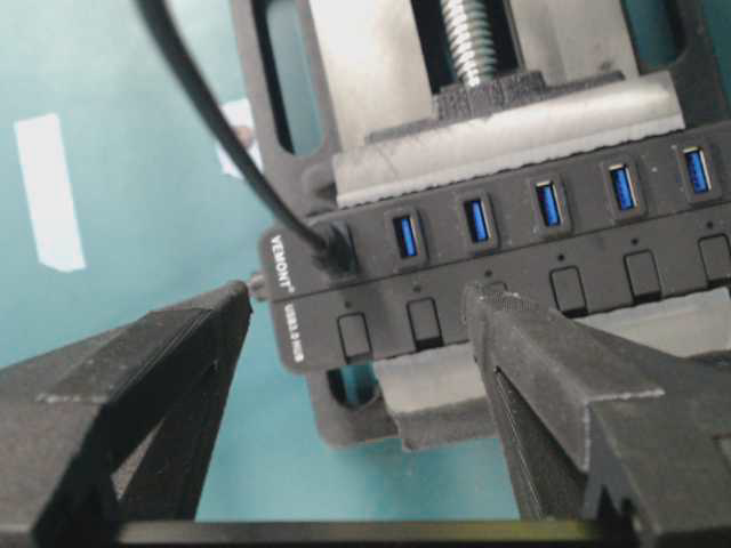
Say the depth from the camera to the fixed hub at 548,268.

21.2 cm.

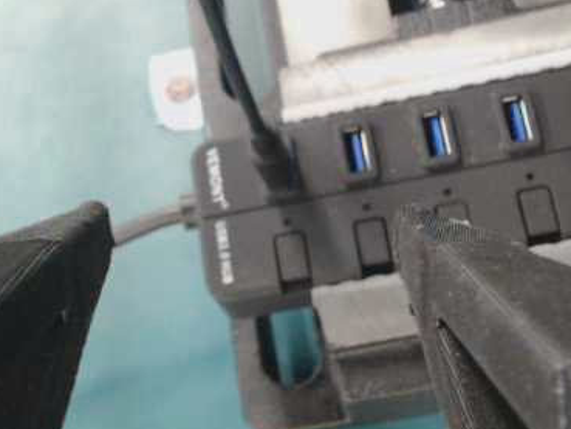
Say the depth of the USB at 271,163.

24.8 cm.

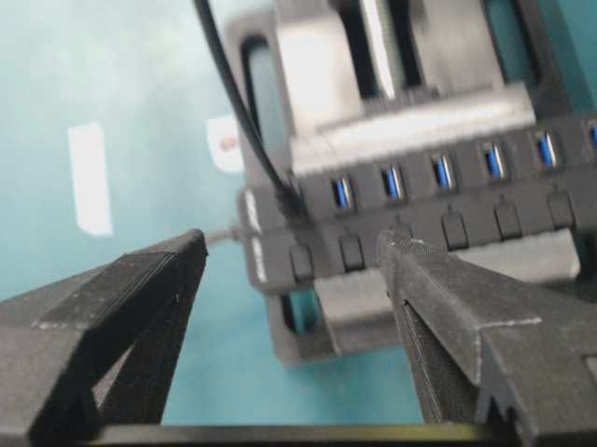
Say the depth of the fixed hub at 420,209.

24.5 cm.

